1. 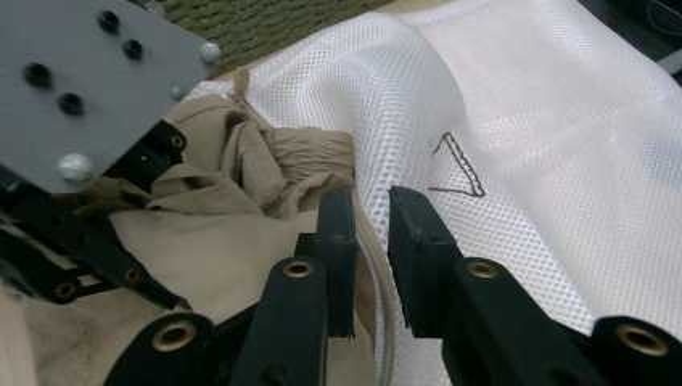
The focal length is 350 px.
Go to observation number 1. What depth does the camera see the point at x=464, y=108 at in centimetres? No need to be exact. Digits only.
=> 28
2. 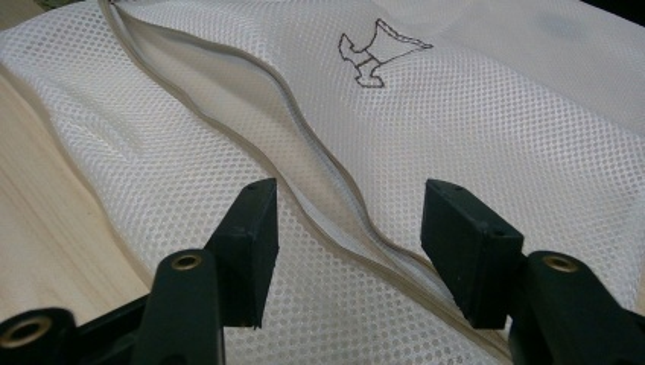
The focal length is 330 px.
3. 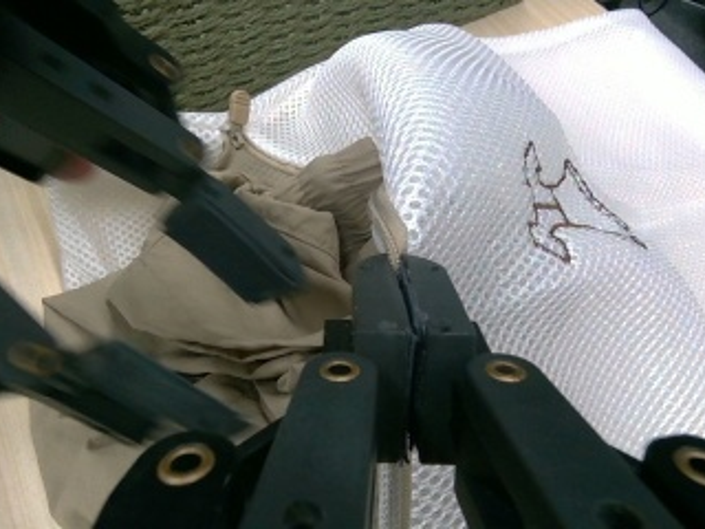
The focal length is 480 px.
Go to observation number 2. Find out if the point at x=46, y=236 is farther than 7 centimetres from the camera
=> yes
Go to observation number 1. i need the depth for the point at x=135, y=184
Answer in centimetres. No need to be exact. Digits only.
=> 15
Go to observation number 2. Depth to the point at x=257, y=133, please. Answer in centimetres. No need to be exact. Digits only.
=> 20
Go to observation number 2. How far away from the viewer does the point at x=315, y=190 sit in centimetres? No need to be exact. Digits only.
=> 18
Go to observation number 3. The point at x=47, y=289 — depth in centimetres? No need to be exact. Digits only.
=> 25
